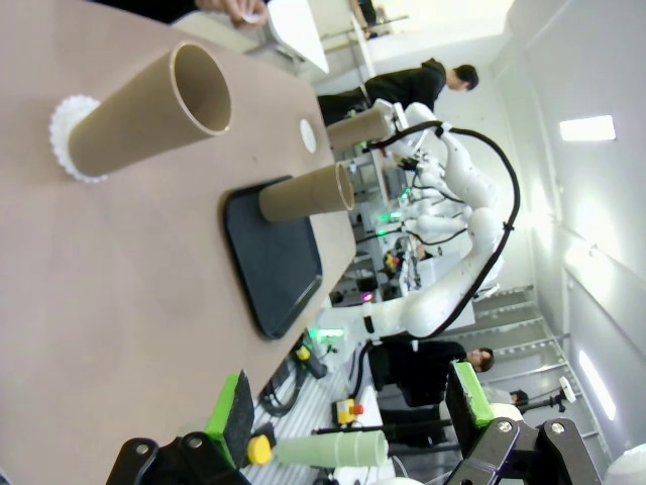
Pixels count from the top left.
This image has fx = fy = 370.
the depth at the table at (121, 302) in cm?
=> Around 34 cm.
Check which of pixel (206, 446) and pixel (31, 434) is farther from the camera.
=> Pixel (31, 434).
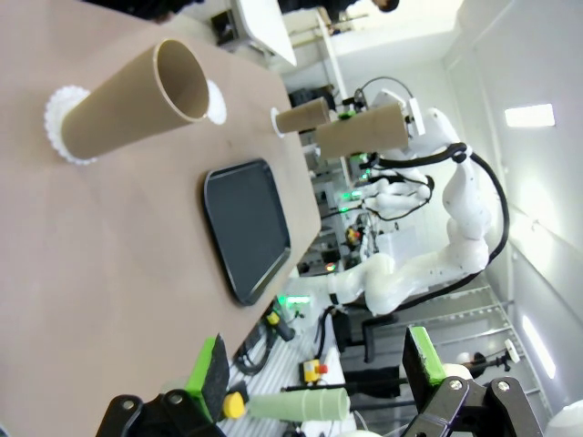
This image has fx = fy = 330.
the depth at pixel (230, 223) in cm?
=> Around 62 cm.
Check which of the tray at (247, 228) and pixel (353, 275) is farther from the camera.
=> Pixel (353, 275).
